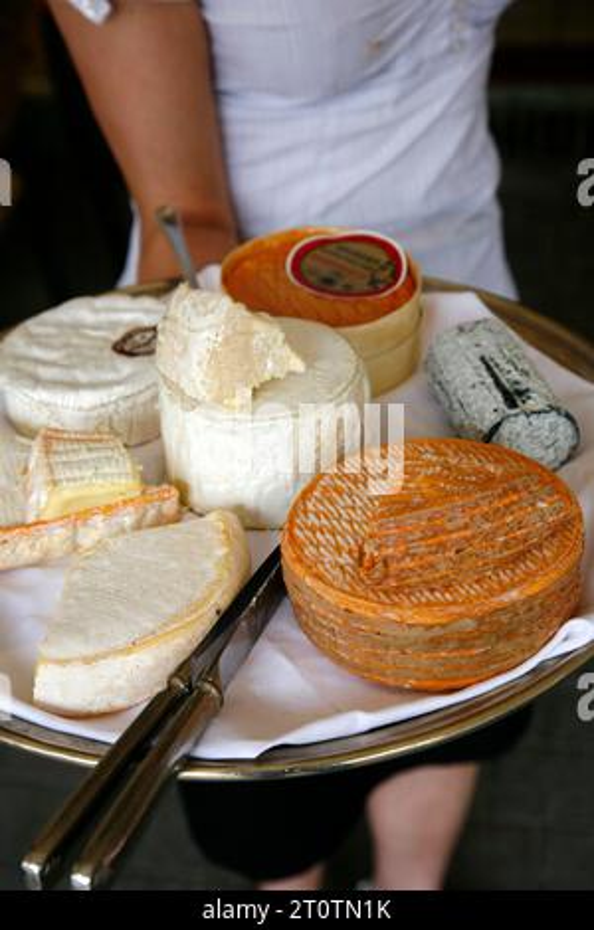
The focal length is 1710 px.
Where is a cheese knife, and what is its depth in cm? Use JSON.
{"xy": [153, 746], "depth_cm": 66.7}
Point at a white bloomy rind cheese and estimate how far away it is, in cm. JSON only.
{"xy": [264, 430], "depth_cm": 76.5}
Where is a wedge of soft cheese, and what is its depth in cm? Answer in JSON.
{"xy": [137, 614], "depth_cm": 72.2}
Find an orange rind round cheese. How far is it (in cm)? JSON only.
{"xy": [434, 562], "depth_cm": 71.1}
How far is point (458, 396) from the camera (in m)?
0.827
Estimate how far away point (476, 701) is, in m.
0.699
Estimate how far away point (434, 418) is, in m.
0.858
